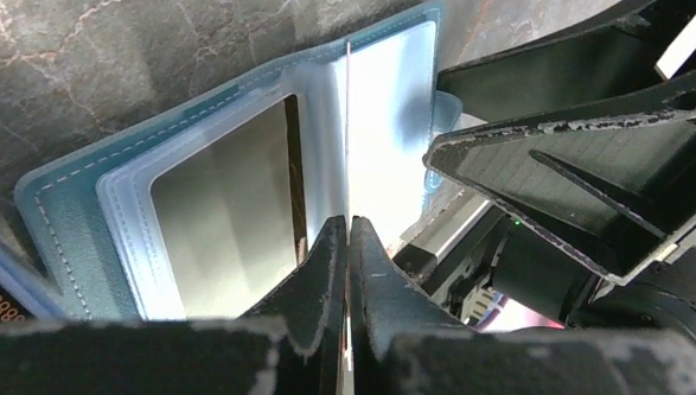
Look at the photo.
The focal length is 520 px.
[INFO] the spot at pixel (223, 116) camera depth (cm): 13.8
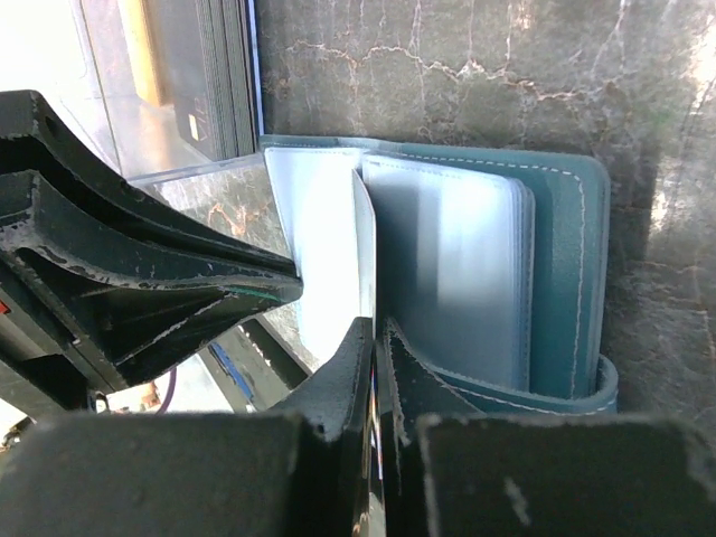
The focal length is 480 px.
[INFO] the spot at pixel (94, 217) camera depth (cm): 15.6
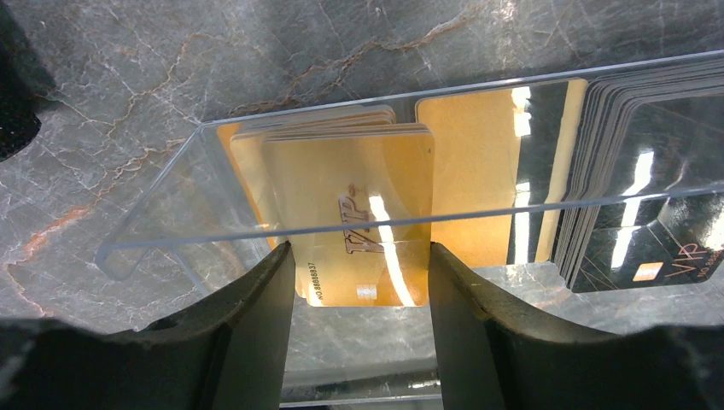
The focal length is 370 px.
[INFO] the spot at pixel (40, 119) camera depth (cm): 13.3
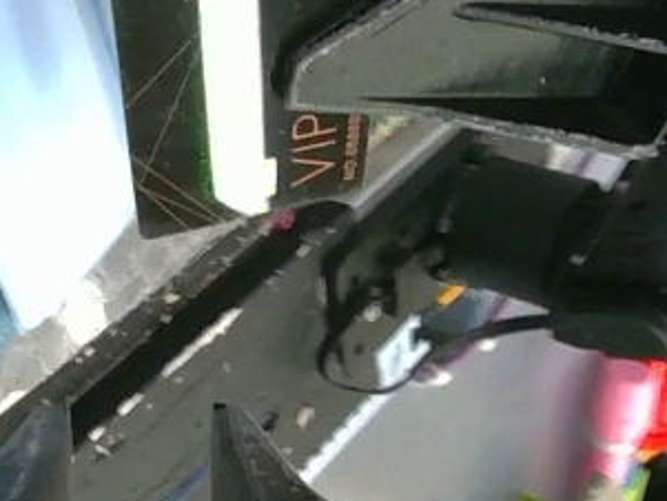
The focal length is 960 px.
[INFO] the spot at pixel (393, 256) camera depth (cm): 44.6
